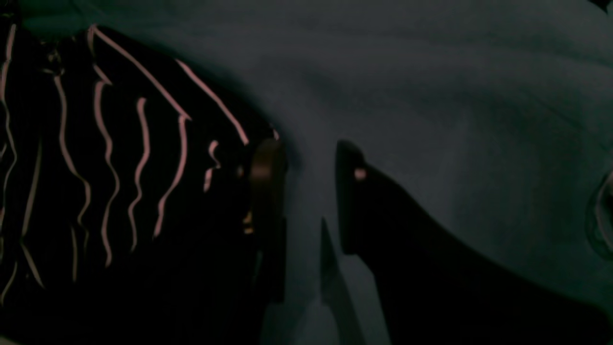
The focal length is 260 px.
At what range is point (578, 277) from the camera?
15.0cm

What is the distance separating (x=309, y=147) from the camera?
17.7 centimetres

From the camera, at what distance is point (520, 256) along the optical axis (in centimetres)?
15.6

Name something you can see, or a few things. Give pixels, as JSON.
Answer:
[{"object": "t-shirt", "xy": [120, 168]}]

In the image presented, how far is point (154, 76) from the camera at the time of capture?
173 millimetres

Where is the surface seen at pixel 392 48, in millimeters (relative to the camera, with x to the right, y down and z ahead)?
(57, -83, 175)

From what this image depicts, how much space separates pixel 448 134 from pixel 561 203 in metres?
0.076

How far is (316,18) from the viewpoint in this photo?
7.24 inches

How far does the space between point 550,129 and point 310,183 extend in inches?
5.92

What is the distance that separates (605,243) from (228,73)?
258mm

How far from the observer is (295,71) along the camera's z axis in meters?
0.183

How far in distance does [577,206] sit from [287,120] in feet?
0.603

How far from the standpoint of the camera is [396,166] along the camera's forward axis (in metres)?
0.169

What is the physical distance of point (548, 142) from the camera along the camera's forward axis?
0.157m

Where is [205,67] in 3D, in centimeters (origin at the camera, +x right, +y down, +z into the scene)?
(-7.3, -7.6, 18.8)
